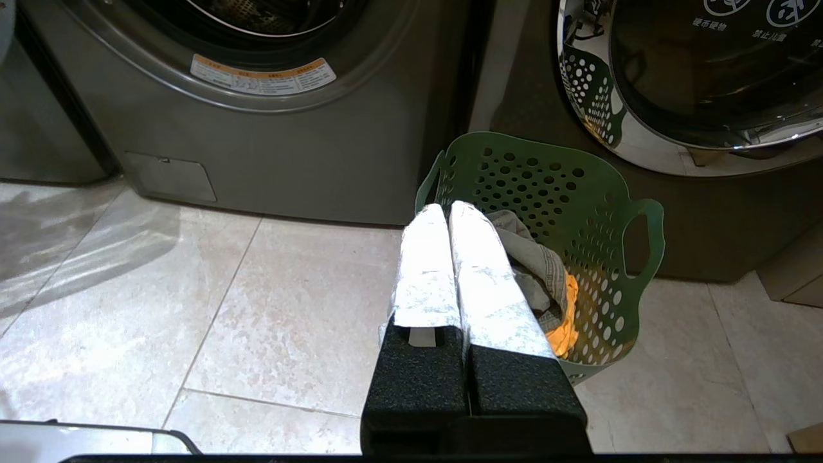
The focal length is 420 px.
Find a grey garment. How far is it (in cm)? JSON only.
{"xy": [538, 267], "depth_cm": 64.9}
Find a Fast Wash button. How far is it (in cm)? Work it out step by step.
Pixel: (307, 78)
Edge pixels: (191, 74), (335, 77)
Size in the image = √((335 − 191)² + (77 − 74)²) = 144 px
Real size ≈ 23.8 cm
Distance = focal length × real size / size in the image = 420 × 23.8 / 144 = 69.4 cm
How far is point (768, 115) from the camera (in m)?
0.602
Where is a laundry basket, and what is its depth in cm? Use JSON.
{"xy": [498, 171], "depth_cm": 73.0}
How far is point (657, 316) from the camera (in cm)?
85.3
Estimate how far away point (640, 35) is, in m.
0.533
